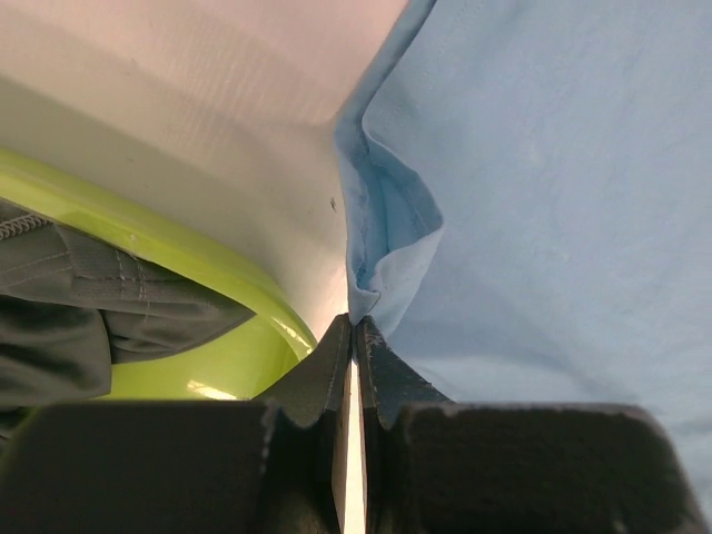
The camera depth at pixel x=622, y=126 is 22.0 centimetres.
Between pixel x=328, y=169 and pixel x=219, y=268, the one that comes first in depth is pixel x=219, y=268.
The depth of pixel x=348, y=120 is 21.3 centimetres.
The z-distance from the camera to pixel x=257, y=303 is 16.3 centimetres.
Of pixel x=620, y=150 and pixel x=332, y=505, the one in front from the camera's view is pixel x=332, y=505.
Pixel x=219, y=268 lies at a distance from pixel x=332, y=505 of about 10.5 centimetres.
